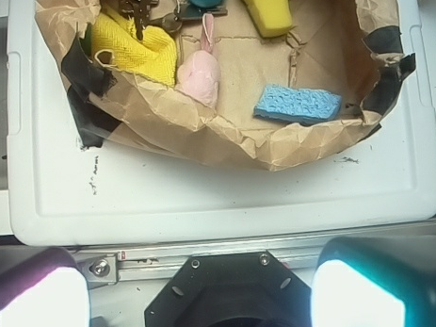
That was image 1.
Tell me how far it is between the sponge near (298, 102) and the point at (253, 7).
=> about 107 mm
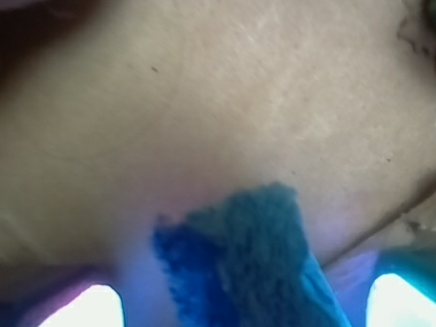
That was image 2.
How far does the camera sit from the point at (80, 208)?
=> about 88 mm
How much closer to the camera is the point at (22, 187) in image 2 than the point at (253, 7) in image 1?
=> 215 mm
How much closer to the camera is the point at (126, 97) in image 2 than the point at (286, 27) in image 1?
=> 215 mm
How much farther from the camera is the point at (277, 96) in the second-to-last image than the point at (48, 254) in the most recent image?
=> 197 mm
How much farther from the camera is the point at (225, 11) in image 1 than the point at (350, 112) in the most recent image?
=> 229 mm
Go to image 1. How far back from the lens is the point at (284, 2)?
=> about 300 mm
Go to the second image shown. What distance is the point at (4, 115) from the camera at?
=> about 86 mm
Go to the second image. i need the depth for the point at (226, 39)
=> about 82 mm
